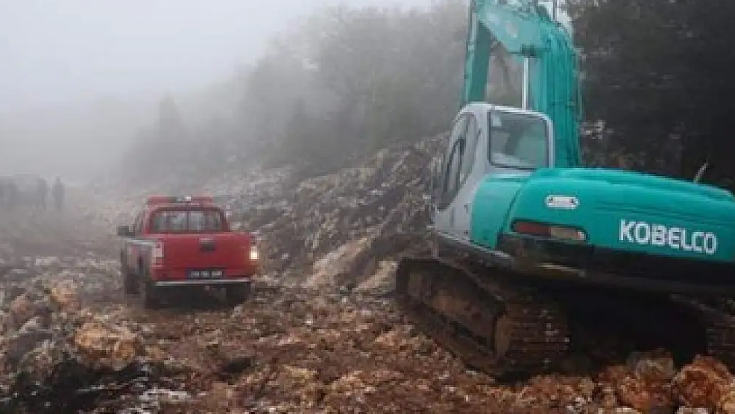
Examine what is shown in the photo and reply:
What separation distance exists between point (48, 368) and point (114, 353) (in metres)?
0.76

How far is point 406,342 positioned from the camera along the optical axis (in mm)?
9258

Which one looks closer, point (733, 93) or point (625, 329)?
point (625, 329)

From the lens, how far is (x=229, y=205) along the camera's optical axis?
27.8 meters

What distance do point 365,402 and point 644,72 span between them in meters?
8.37

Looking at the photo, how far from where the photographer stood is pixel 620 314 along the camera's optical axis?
838 centimetres

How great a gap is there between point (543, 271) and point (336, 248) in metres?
10.5

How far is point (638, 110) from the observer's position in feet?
42.5

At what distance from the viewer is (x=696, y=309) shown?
805 centimetres

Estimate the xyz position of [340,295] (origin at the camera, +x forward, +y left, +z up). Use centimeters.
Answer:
(1322, 45, -146)

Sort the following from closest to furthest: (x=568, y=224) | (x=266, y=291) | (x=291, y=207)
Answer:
(x=568, y=224) < (x=266, y=291) < (x=291, y=207)

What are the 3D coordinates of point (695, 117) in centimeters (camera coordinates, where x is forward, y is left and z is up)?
(1241, -510, 139)

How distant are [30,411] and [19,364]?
1752 millimetres

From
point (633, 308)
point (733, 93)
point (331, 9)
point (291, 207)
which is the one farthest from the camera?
point (331, 9)

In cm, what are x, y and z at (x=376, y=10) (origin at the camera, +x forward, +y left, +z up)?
(3975, -43, 972)

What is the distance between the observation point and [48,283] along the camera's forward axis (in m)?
15.1

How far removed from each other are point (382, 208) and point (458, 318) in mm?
10317

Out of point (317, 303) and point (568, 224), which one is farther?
point (317, 303)

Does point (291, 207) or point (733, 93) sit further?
point (291, 207)

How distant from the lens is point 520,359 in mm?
7305

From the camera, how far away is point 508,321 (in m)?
7.35

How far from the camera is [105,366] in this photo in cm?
890

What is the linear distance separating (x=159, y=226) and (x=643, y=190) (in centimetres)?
895
